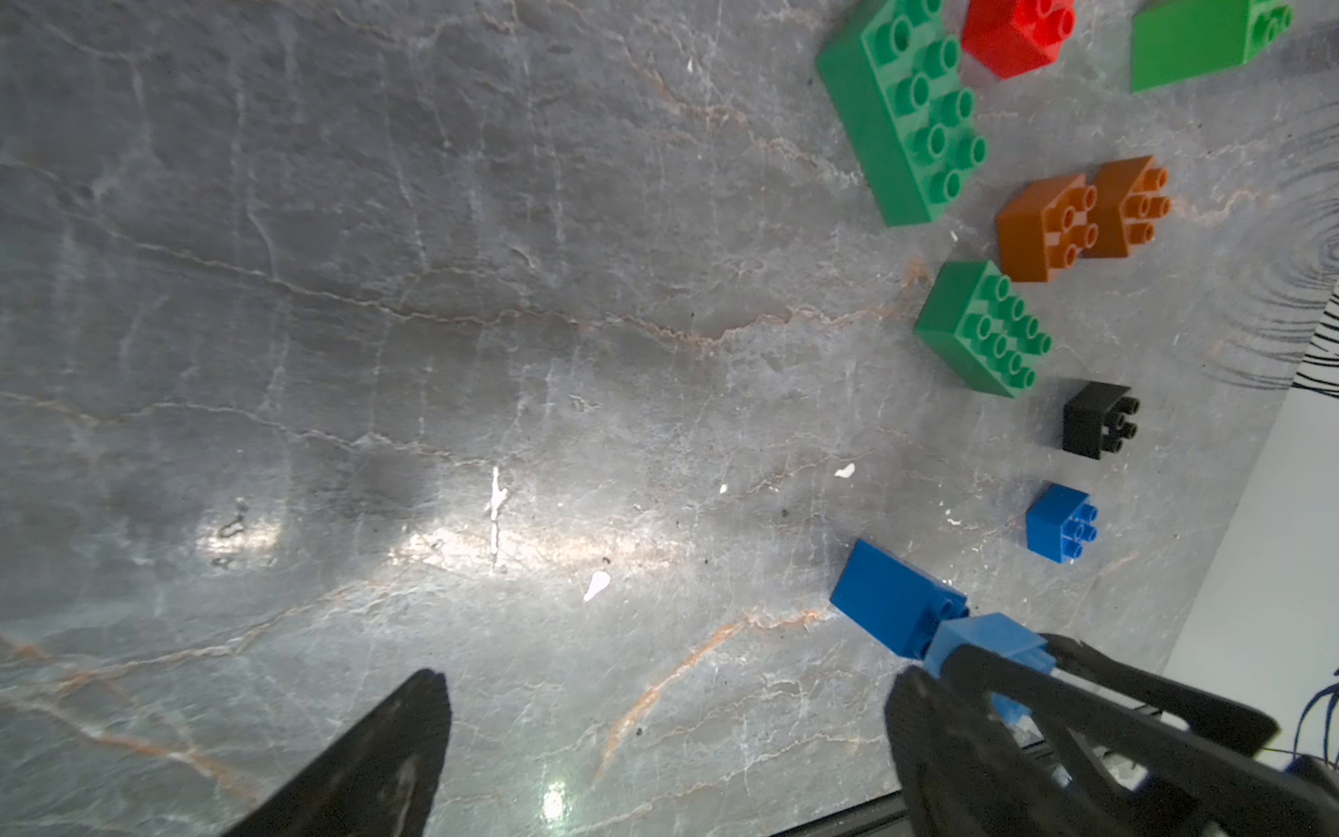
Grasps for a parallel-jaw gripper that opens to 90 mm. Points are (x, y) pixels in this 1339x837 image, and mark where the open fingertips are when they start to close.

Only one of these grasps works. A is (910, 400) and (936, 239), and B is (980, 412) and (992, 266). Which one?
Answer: B

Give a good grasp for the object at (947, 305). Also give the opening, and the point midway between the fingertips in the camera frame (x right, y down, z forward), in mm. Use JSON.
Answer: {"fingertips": [[945, 394], [970, 241]], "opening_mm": 62, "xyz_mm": [129, -42, 206]}

